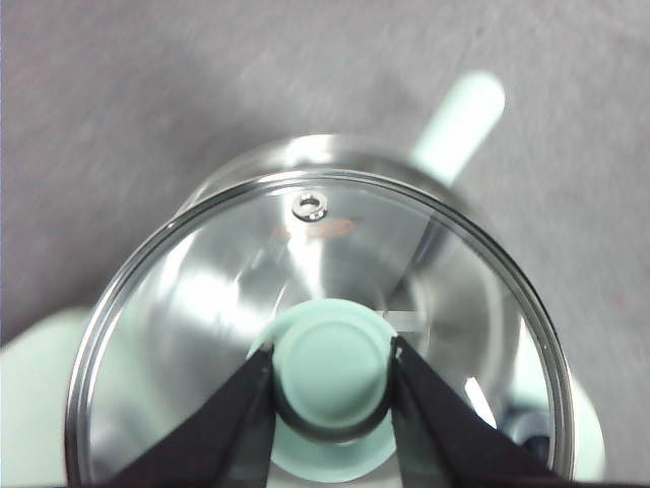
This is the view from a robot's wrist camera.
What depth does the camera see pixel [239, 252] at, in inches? ~7.0in.
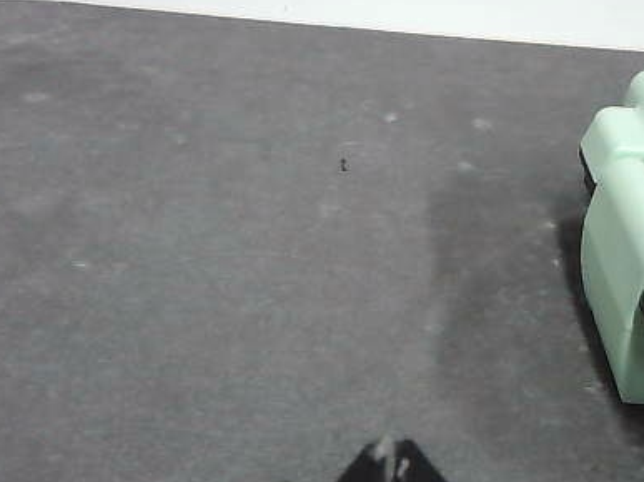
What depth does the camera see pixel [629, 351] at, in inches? ~10.8in.
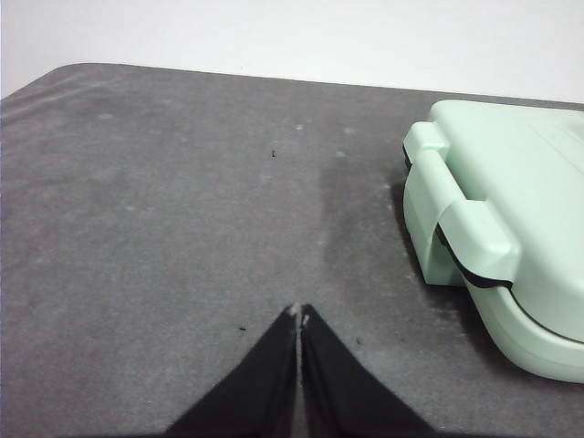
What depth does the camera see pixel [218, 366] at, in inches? ~9.3in.
